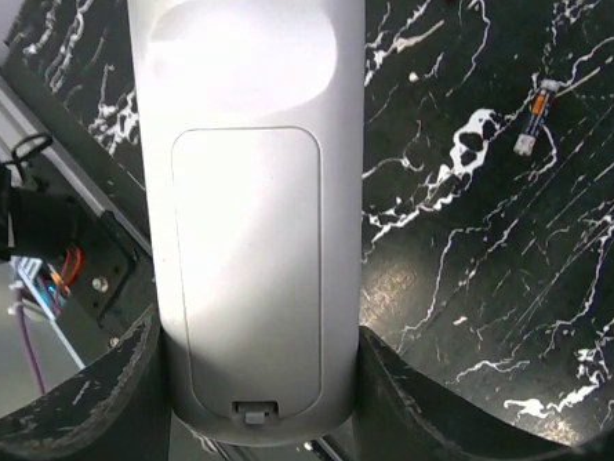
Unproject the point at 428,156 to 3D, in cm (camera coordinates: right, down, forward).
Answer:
(7.8, -4.7, 35.9)

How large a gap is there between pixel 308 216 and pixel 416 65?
298 millimetres

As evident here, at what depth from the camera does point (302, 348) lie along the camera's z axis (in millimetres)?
110

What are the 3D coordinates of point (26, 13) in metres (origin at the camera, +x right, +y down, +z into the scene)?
(-0.320, -0.248, 0.614)

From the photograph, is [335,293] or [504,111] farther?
[504,111]

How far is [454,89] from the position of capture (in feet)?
1.171

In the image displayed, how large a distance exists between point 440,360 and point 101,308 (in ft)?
0.995

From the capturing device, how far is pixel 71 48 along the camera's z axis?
564 millimetres

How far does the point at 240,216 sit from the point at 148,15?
39mm

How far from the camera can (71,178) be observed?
52.7 cm

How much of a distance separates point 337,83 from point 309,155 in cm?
1.4

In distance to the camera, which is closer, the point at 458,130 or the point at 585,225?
the point at 585,225

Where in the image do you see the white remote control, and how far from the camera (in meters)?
(247,209), 0.102 meters

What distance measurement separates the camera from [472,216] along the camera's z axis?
339mm

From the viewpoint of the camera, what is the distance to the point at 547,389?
0.304 m

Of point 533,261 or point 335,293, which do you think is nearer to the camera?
point 335,293

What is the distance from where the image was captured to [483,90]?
13.69 inches

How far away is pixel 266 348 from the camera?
109 mm
